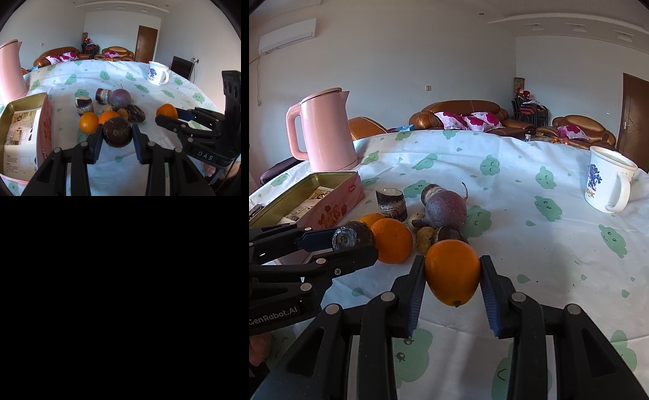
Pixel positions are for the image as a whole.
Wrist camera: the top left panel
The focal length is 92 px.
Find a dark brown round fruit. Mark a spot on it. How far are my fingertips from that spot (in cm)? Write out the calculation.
Where the fingertips would meet: pixel (117, 127), depth ~ 13.1 cm
Dark brown round fruit: pixel (117, 133), depth ~ 9.9 cm
Forward = object depth - fingertip depth = 9.9 - 13.1 = -3.2 cm
Right of the fingertips ~ 0.0 cm
Down from the fingertips ~ -0.1 cm
Straight-line distance = sqrt(forward**2 + right**2 + down**2) = sqrt((-3.2)**2 + 0.0**2 + (-0.1)**2) = 3.2 cm
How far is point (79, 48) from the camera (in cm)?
338.6
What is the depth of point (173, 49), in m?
2.120
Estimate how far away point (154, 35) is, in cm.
311.2
